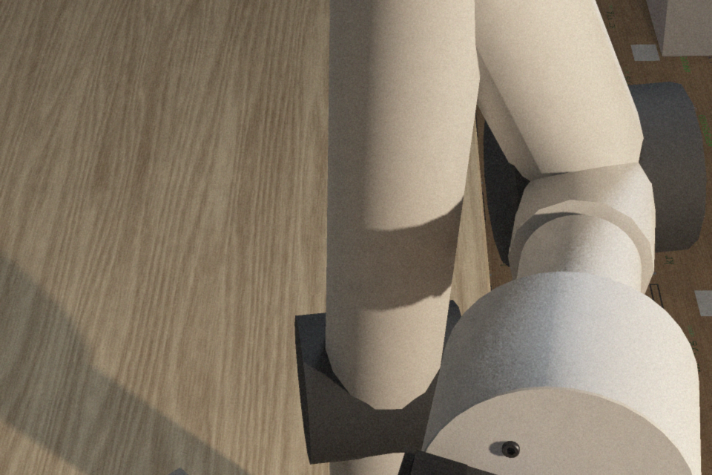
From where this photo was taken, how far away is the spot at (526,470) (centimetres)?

43.1 centimeters

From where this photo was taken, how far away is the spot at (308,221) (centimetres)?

107.5 centimeters

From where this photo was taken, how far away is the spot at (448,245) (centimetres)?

58.0 centimeters

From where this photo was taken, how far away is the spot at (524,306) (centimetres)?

45.6 centimeters

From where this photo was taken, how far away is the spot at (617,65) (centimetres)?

54.4 centimeters

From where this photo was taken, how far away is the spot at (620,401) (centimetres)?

41.5 centimeters

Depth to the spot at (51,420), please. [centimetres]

91.8 centimeters

